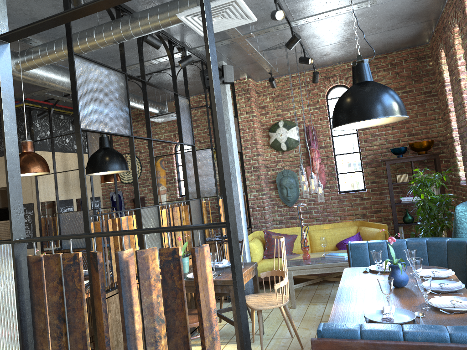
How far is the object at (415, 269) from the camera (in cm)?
289.0
